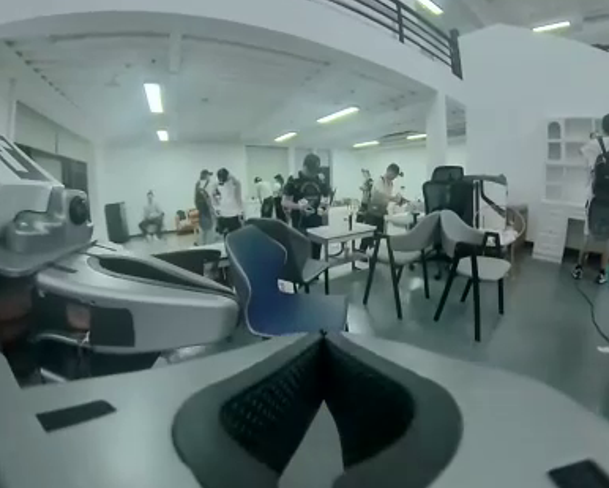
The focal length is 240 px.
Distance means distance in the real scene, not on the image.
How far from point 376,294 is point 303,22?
270.1cm

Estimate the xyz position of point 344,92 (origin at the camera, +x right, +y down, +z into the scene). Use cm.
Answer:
(67.0, -259.7, 355.5)

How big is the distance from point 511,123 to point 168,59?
501.5cm

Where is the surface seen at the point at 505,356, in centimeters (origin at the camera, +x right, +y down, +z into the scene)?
(123.4, 74.7, 115.6)

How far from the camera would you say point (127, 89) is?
2716 mm

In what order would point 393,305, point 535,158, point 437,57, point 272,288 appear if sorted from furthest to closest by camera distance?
point 437,57 > point 535,158 > point 393,305 > point 272,288

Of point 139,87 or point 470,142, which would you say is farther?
point 470,142

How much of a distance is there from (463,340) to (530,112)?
11.820 ft

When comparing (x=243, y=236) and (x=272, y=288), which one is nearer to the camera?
(x=243, y=236)

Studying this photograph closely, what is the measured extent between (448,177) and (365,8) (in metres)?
2.60

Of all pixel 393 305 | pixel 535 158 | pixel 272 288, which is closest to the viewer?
pixel 272 288

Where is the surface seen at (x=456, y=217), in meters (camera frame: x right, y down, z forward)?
(1.210, -0.191, 1.674)

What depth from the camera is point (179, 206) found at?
5575 mm

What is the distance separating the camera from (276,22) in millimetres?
1601

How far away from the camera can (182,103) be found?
11.860ft

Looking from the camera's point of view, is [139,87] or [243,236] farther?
[139,87]

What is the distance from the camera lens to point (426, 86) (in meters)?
2.73

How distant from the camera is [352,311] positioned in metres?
1.94

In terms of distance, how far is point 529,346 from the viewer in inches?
45.72

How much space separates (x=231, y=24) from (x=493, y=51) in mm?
4174

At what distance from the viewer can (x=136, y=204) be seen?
5.12 metres

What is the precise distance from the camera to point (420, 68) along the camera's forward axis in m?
2.56

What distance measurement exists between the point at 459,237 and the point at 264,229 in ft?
4.57
